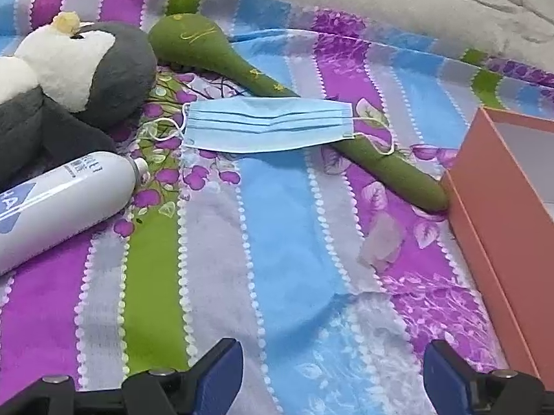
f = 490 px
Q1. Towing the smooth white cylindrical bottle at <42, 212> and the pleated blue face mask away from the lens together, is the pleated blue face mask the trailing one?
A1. no

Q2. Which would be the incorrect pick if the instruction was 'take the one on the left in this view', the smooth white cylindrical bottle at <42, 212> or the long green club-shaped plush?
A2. the long green club-shaped plush

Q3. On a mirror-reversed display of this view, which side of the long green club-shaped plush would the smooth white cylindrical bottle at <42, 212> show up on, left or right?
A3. right

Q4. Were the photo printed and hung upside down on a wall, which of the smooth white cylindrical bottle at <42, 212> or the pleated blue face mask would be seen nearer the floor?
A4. the pleated blue face mask

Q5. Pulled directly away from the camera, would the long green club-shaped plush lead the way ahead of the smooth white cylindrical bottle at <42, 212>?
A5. yes

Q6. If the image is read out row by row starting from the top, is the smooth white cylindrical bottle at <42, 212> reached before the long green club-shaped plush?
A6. no

